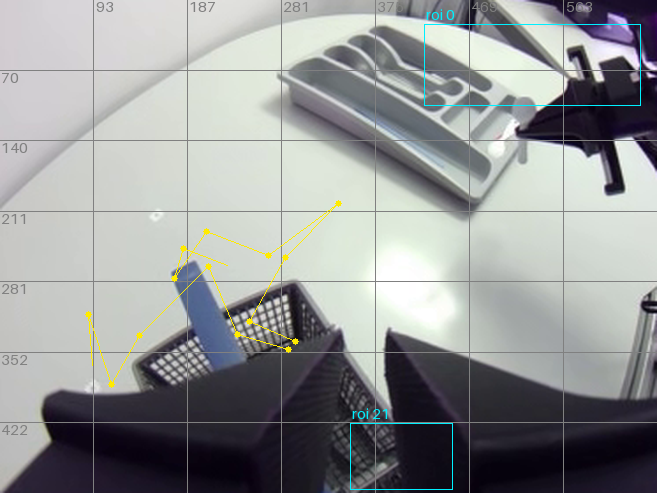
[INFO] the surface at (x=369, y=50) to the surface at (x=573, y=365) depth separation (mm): 290
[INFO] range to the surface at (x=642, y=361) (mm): 356
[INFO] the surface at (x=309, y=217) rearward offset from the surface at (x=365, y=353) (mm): 94
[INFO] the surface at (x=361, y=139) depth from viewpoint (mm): 575
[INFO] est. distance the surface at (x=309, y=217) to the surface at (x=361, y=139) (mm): 163
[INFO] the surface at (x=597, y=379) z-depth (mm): 378
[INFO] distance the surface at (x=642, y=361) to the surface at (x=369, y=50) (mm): 674
